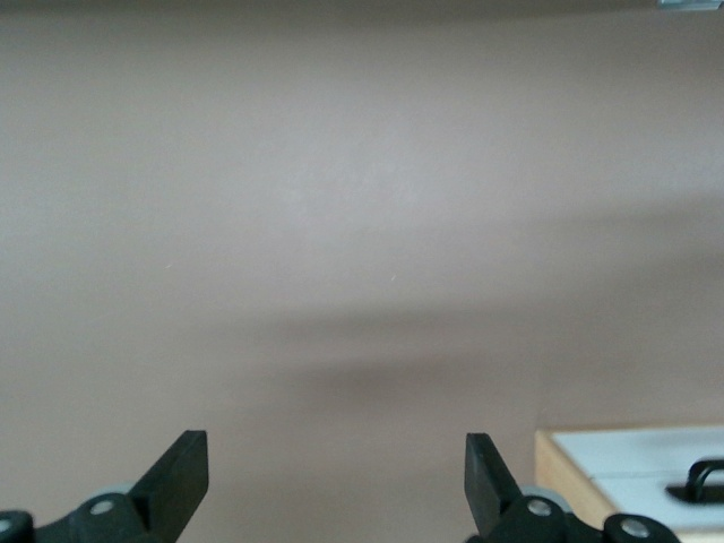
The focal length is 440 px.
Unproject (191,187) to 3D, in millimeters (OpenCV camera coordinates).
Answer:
(-208, -107, 522)

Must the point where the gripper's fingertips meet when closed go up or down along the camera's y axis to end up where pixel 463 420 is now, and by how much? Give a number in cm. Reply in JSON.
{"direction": "down", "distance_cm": 12.1}

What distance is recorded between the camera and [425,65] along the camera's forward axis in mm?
511

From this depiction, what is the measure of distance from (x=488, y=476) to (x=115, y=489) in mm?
608

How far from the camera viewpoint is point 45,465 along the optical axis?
21.81 inches

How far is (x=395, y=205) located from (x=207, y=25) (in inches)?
11.83

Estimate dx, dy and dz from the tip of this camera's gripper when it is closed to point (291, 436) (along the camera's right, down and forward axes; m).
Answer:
(-0.084, 0.140, 0.390)

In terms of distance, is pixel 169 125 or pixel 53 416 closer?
pixel 169 125

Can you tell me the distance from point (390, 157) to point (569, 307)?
11.35 inches

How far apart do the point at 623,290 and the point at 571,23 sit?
1.068 feet

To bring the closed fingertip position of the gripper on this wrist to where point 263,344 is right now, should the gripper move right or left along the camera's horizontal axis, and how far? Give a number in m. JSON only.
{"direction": "left", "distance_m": 0.117}

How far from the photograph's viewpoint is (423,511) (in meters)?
0.568

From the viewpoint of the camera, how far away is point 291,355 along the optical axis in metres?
0.545

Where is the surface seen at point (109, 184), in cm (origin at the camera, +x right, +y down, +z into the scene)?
(-30.7, -10.9, 52.0)

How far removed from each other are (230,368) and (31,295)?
0.847 ft

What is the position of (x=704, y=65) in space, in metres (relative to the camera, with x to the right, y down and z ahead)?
(0.401, -0.250, 0.515)

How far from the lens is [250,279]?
0.535 metres

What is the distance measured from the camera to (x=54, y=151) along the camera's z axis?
51.5 centimetres

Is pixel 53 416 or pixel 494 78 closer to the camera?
pixel 494 78

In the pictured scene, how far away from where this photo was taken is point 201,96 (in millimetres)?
511

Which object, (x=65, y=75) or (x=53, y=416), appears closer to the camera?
(x=65, y=75)

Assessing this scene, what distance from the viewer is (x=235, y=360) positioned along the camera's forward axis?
0.544 m

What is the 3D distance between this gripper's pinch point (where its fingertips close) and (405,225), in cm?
39.1

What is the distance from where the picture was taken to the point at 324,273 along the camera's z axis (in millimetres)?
535

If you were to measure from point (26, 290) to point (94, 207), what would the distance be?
13.4cm
